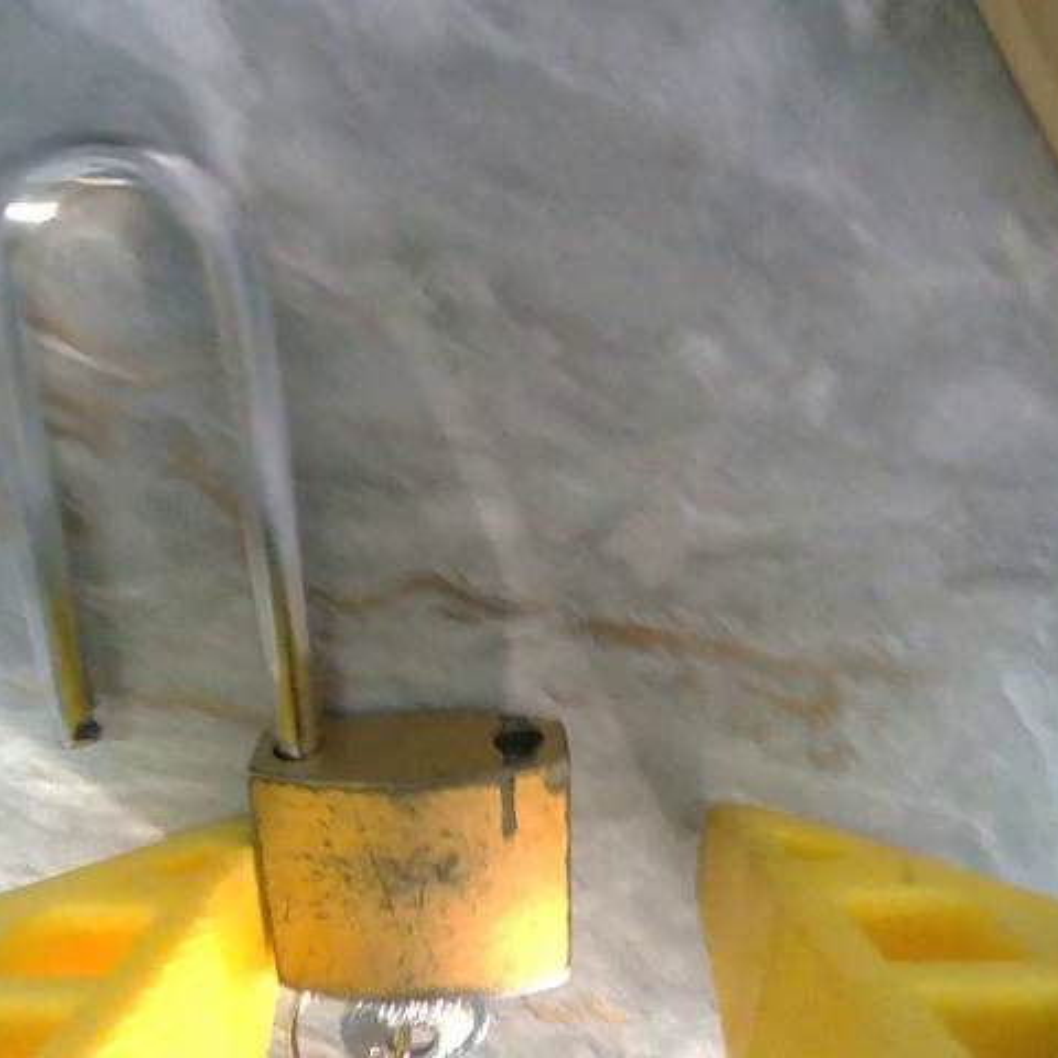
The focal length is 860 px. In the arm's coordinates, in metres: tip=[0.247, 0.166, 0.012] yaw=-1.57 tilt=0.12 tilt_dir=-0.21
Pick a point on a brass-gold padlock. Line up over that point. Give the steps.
Brass-gold padlock: at (408, 849)
Where the gripper would land: (497, 855)
Error right in the image ≈ -0.008 m
Error up in the image ≈ 0.011 m
Image right, in the arm's axes = (cos(yaw), sin(yaw)) = (cos(-1.57), sin(-1.57)) = (0.001, -1.000)
Image up, in the arm's axes = (-sin(yaw), cos(yaw)) = (1.000, 0.001)
Move = error right × image right + error up × image up = -0.008 × (0.001, -1.000) + 0.011 × (1.000, 0.001) = (0.011, 0.008) m
Target = tip + move = (0.247, 0.166) + (0.011, 0.008) = (0.258, 0.174) m
Length of the move = √(0.011² + 0.008²) = 0.014 m
Lined up to begin with (within 0.02 m)? 0.014 < 0.02, so yes
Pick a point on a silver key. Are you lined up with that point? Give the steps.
Silver key: at (408, 1026)
Where the gripper would land: (497, 855)
Error right in the image ≈ -0.011 m
Error up in the image ≈ -0.021 m
Image right, in the arm's axes = (cos(yaw), sin(yaw)) = (cos(-1.57), sin(-1.57)) = (0.001, -1.000)
Image up, in the arm's axes = (-sin(yaw), cos(yaw)) = (1.000, 0.001)
Move = error right × image right + error up × image up = -0.011 × (0.001, -1.000) + (-0.021) × (1.000, 0.001) = (-0.021, 0.011) m
Target = tip + move = (0.247, 0.166) + (-0.021, 0.011) = (0.226, 0.177) m
Length of the move = √((-0.021)² + 0.011²) = 0.024 m
Lined up (within 0.02 m)? 0.024 ≥ 0.02, so no
